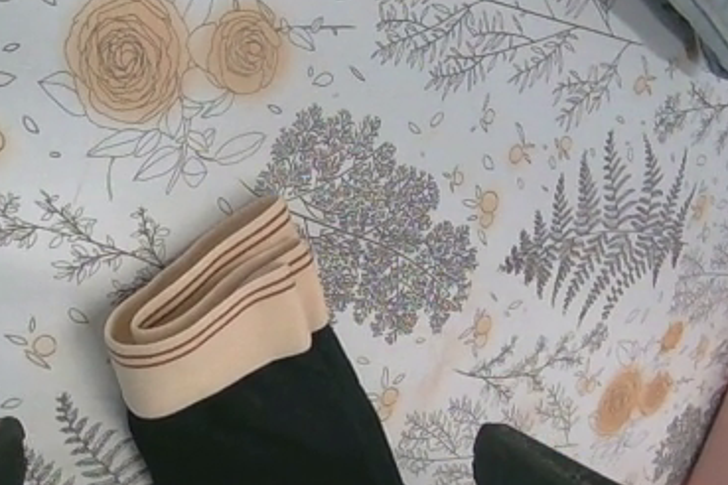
Suppose the beige waistband at [237, 306] gets bumped leftward in the photo. Does that move it toward the centre? no
To set a cup down right next to the beige waistband at [237, 306], which side of the image should it go on, left or right? left
